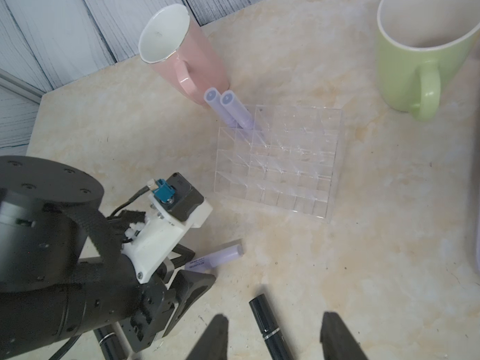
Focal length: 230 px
If the gripper were to line up with the pink mug located at 187,58, would it shift left or right?
A. left B. right
A
If the gripper were to line up with the green mug located at 435,7, would it shift left or right?
A. left B. right
B
on the wrist cam picture how far up or down is the pink mug located at 187,58 from where the fingers aim
A. 8.9 cm down B. 8.9 cm up
B
What is the up/down distance the TCP must travel in the tool frame to align with the green mug located at 435,7?
A. 12.8 cm up B. 12.8 cm down
A
Along the gripper's pointing direction, how far is the fingertip plane from the pink mug located at 187,58?
A. 26.3 cm B. 10.5 cm C. 16.6 cm D. 41.7 cm
A
